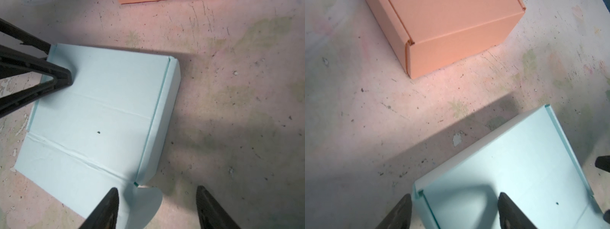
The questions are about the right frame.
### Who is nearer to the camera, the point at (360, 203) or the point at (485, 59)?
The point at (360, 203).

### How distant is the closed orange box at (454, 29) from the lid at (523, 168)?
5.0 in or so.

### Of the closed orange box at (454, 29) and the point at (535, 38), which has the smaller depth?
The closed orange box at (454, 29), I think.

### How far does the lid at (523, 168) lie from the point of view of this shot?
Roughly 4.4 in.

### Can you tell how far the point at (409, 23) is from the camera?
It's about 4.1 in away.

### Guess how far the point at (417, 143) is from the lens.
4.9 in, roughly.

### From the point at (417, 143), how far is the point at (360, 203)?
The distance is about 2.5 in.

